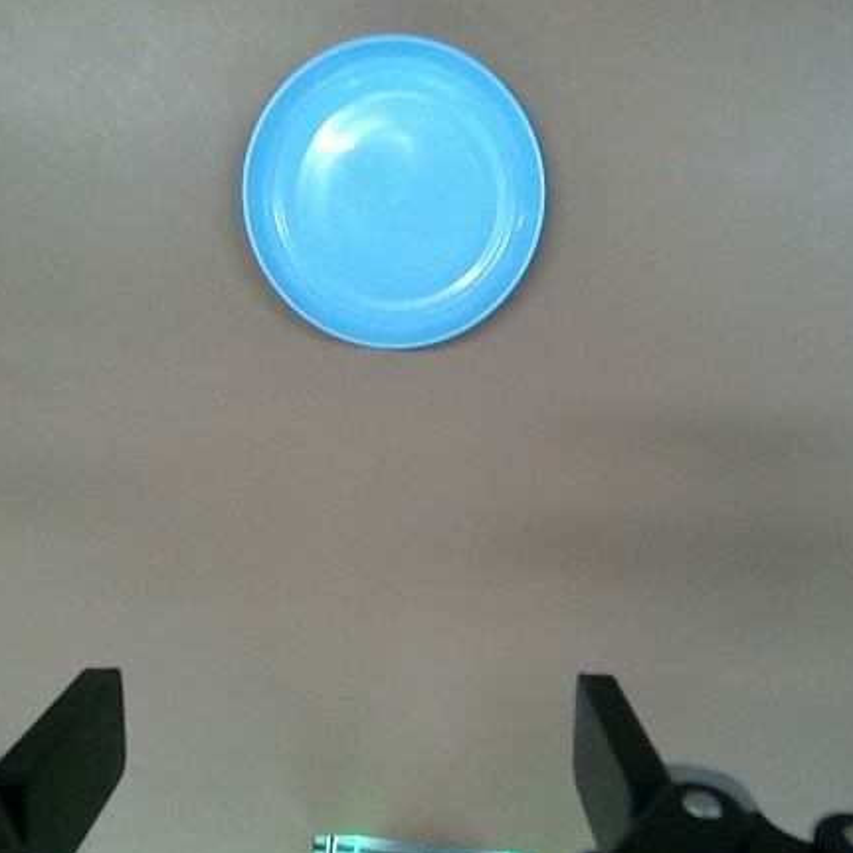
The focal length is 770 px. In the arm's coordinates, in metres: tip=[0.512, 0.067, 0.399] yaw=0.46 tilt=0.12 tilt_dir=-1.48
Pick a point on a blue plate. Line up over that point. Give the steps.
Blue plate: at (394, 192)
Where the gripper would land: (410, 365)
Error right in the image ~ -0.009 m
Error up in the image ~ 0.119 m
Image right, in the arm's axes = (cos(yaw), sin(yaw)) = (cos(0.46), sin(0.46)) = (0.896, 0.444)
Image up, in the arm's axes = (-sin(yaw), cos(yaw)) = (-0.444, 0.896)
Move = error right * image right + error up * image up = -0.009 * (0.896, 0.444) + 0.119 * (-0.444, 0.896) = (-0.061, 0.103) m
Target = tip + move = (0.512, 0.067) + (-0.061, 0.103) = (0.451, 0.170) m
Distance to move = sqrt((-0.061)**2 + 0.103**2) = 0.120 m
Lined up before the move (within 0.02 m)? 0.120 >= 0.02, so no
